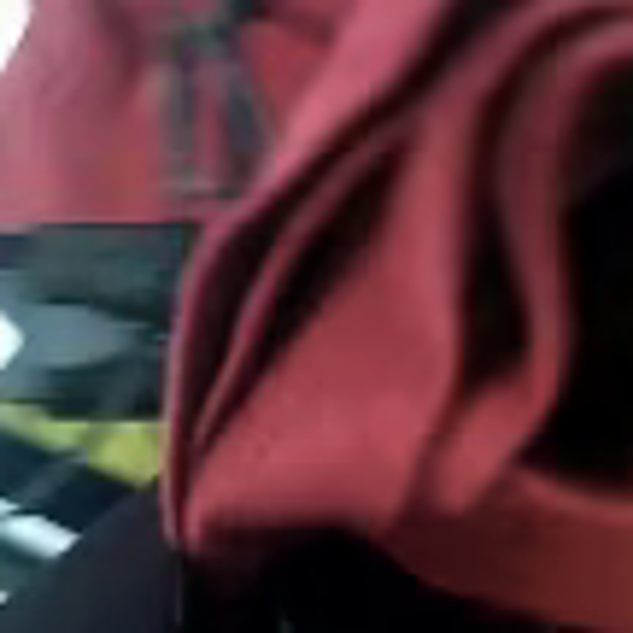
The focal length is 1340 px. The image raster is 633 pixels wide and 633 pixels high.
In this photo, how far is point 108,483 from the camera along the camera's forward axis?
0.591 m

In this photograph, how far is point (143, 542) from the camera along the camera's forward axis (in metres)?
0.136

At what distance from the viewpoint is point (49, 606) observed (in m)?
0.119

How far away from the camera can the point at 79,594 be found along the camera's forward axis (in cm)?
12.2

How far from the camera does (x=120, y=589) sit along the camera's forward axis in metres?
0.123

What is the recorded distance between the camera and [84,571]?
127 mm

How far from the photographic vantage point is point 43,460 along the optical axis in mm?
612

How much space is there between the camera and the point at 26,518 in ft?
2.021
